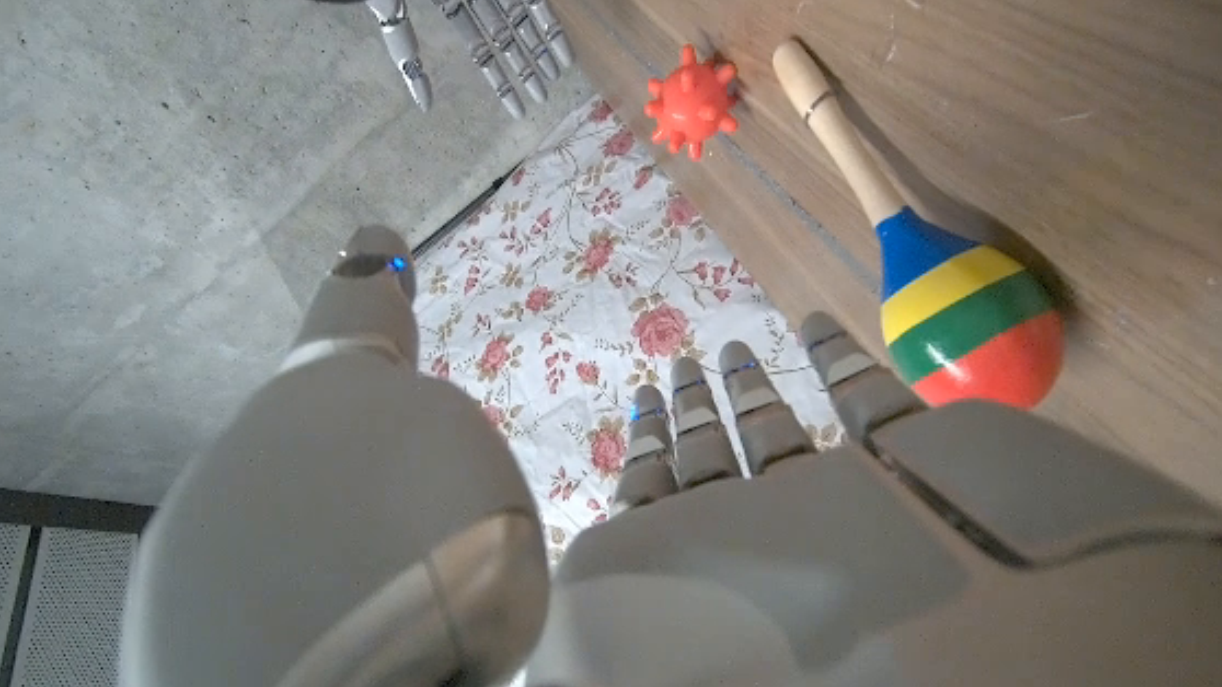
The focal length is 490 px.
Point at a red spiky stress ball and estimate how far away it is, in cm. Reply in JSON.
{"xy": [693, 101], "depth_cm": 33.3}
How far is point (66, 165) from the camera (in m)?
0.764
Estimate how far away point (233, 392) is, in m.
1.199
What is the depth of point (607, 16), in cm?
55.0
